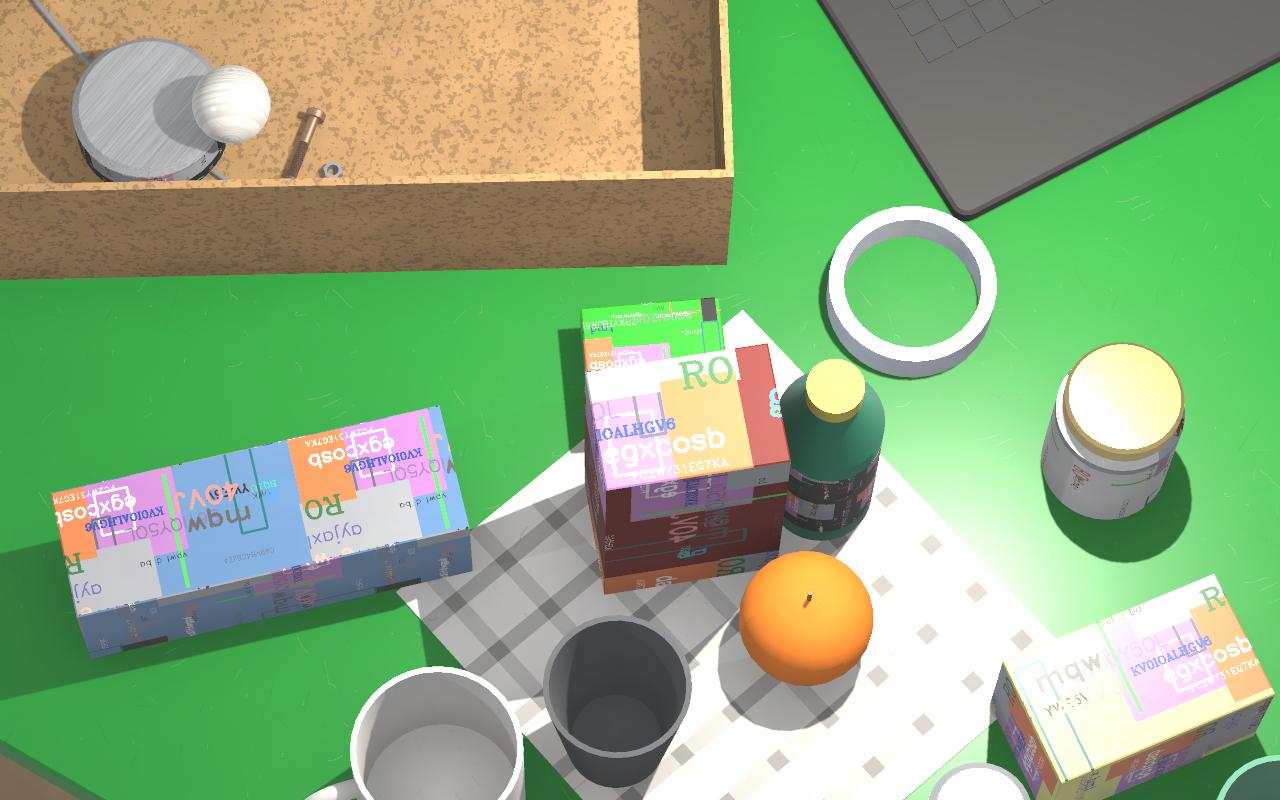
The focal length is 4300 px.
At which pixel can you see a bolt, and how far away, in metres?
(305, 139), 2.402 metres

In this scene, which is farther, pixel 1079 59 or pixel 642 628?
pixel 1079 59

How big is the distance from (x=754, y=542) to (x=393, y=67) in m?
0.362

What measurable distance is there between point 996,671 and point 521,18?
46.4 centimetres

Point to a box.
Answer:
(1132,695)

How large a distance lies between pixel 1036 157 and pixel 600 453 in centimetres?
37.3

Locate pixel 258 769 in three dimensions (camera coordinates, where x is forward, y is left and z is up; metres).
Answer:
(2.283, 0.203, -0.196)

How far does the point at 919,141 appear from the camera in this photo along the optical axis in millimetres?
2406

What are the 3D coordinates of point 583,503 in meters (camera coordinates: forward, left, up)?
(2.338, 0.031, -0.056)

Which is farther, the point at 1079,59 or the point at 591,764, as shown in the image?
the point at 1079,59

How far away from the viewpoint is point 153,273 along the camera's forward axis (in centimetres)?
237.9

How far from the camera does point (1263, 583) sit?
7.637 ft

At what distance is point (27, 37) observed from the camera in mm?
2432

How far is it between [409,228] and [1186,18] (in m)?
0.464

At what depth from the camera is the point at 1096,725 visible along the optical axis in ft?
7.272

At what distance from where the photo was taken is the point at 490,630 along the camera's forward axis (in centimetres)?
231.2

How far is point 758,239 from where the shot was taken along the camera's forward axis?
239.7 cm

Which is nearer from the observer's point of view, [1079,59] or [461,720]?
[461,720]

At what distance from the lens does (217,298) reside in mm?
2380
